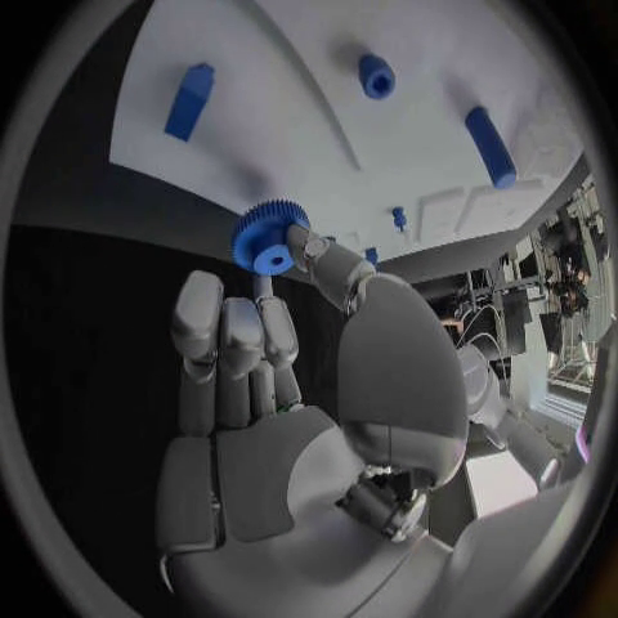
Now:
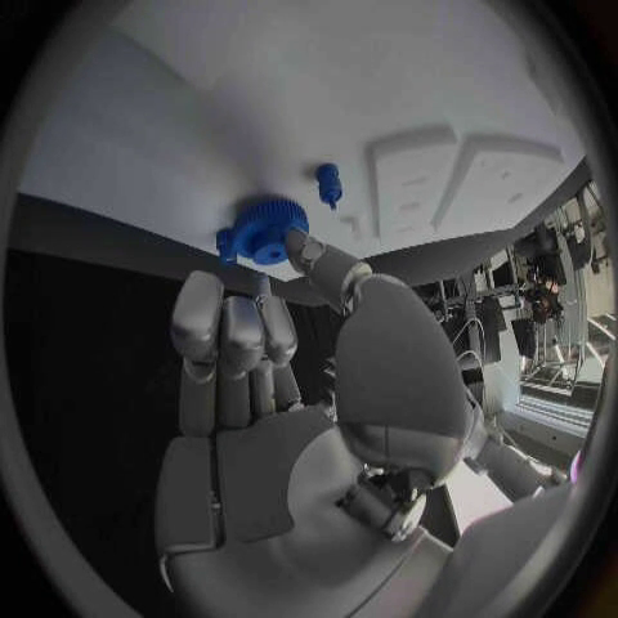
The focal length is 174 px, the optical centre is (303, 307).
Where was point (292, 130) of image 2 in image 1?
[387, 195]
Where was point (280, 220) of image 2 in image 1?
moved
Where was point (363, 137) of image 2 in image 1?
[418, 196]
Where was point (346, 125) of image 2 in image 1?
[411, 193]
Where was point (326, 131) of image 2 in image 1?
[402, 195]
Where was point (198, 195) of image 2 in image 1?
[324, 217]
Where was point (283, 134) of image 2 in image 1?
[382, 196]
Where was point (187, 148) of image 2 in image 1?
[334, 196]
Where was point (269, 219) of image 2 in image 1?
moved
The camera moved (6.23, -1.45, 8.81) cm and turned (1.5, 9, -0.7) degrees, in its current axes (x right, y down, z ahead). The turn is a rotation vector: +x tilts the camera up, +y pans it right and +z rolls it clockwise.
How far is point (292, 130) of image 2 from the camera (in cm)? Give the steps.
Match in image 1: (387, 195)
Lens distortion: too large to triangulate
Depth ≈ 6.5 cm
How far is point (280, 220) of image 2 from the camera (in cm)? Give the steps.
Match in image 1: it moved, so can't triangulate
Depth ≈ 11.1 cm
